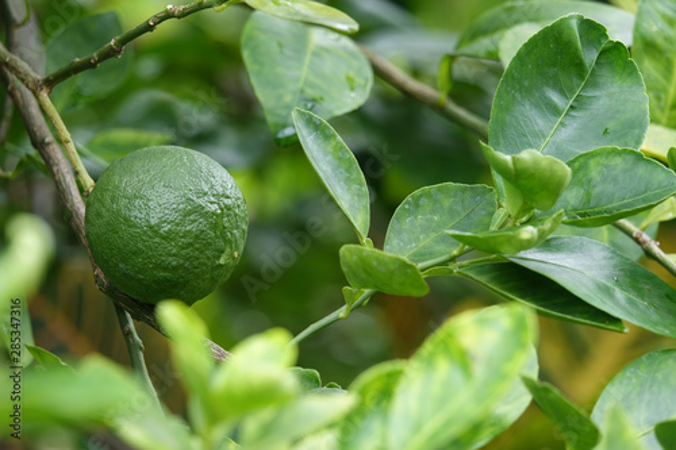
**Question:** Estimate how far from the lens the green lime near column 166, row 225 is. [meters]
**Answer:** 0.355 m

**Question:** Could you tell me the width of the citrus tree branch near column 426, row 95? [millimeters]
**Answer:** 7 mm

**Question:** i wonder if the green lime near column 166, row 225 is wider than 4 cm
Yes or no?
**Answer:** yes

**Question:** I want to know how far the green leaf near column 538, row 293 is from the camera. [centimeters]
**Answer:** 33.5 cm

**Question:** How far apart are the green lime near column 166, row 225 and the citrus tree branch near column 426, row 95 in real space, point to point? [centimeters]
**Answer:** 20.3 cm

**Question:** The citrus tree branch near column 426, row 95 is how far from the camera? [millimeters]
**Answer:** 524 mm

